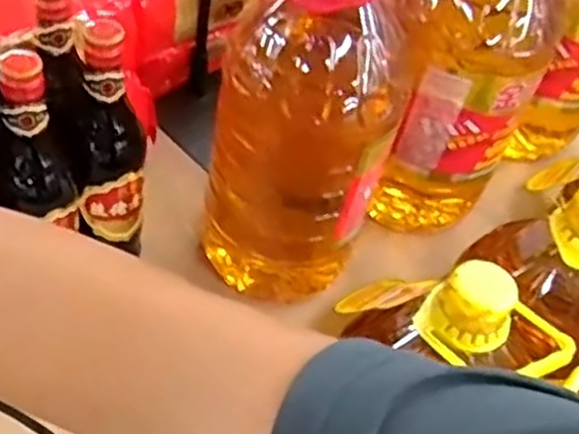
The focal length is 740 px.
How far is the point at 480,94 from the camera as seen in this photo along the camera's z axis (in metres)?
0.681

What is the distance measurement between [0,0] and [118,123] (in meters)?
0.199

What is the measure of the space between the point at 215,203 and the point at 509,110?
0.279 metres

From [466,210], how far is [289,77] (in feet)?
1.079

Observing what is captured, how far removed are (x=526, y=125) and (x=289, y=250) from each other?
392 mm

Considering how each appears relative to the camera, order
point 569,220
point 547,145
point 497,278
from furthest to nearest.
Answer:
point 547,145 → point 569,220 → point 497,278

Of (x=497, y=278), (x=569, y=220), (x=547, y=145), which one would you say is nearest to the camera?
(x=497, y=278)

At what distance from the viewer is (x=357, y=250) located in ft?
2.516

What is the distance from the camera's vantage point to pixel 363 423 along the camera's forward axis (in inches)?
8.97

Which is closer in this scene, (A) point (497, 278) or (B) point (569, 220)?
(A) point (497, 278)

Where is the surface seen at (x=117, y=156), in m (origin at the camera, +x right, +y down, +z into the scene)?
(-0.143, -0.049, 0.606)

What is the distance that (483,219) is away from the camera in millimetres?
849

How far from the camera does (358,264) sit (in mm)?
766

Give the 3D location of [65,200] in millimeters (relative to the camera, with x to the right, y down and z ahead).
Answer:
(-178, -13, 575)

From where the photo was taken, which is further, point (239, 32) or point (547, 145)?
point (547, 145)

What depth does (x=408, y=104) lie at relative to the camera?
0.695 m

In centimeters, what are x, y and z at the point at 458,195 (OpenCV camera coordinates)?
(17.6, -1.9, 81.3)

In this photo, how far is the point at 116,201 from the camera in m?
0.618

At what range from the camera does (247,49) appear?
61.9 centimetres

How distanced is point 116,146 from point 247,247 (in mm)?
149

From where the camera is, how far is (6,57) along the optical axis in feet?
1.617

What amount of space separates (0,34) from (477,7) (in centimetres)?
42.3
